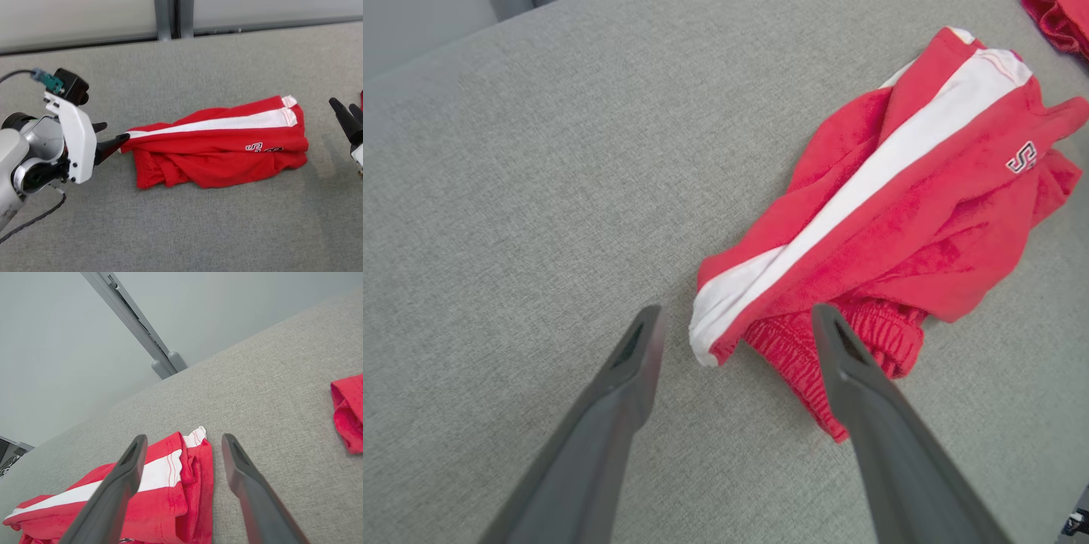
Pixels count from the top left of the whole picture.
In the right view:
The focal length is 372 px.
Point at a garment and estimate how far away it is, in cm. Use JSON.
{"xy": [930, 211], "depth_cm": 17.9}
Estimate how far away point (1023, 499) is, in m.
0.220
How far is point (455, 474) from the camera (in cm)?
15.3
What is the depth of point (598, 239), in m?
0.189
